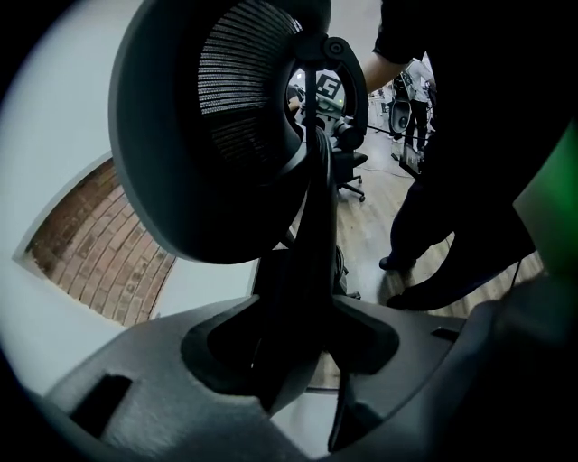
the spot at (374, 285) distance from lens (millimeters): 875
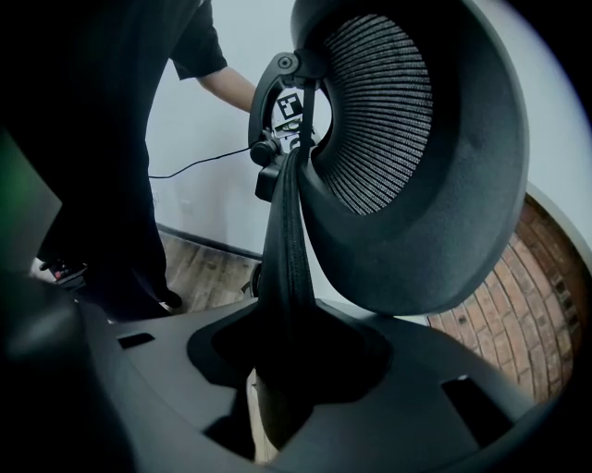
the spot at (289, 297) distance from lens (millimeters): 79
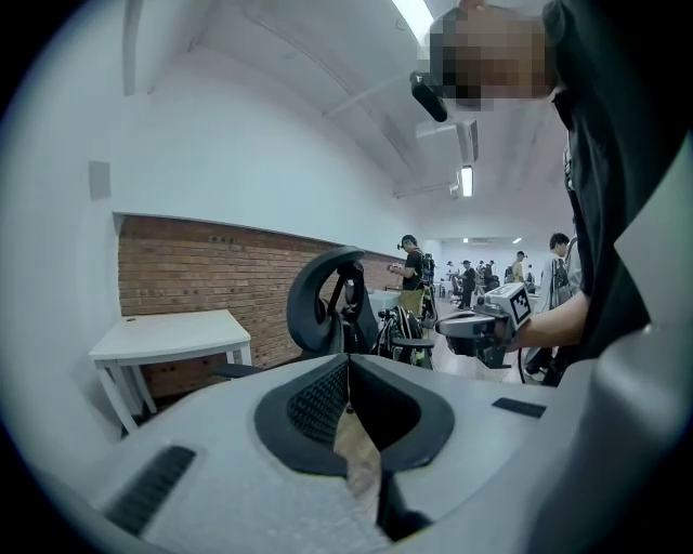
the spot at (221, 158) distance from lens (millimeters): 954
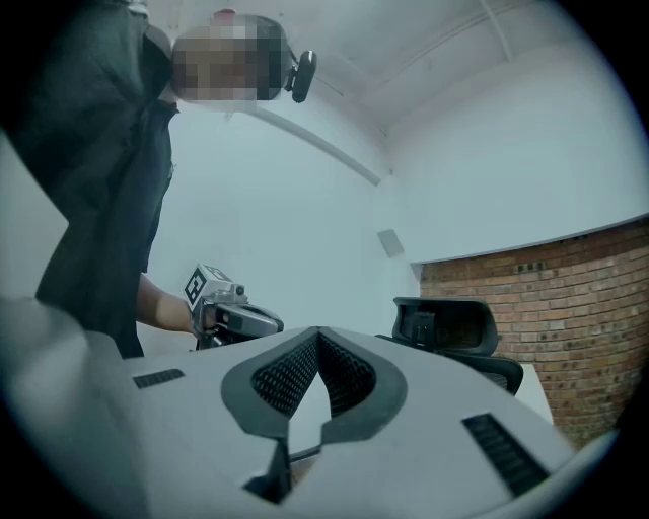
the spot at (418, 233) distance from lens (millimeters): 1084
